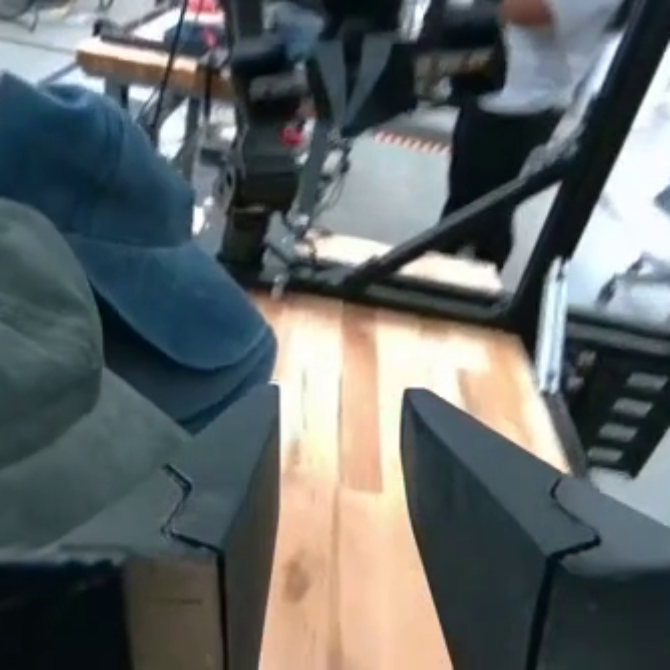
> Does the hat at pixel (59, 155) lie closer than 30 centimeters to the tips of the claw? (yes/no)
Yes.
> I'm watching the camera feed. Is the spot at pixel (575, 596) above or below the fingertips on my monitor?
Below.
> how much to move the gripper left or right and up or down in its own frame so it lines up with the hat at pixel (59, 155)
11.2 centimeters to the left / 2.3 centimeters up.
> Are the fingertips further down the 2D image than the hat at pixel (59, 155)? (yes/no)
Yes.
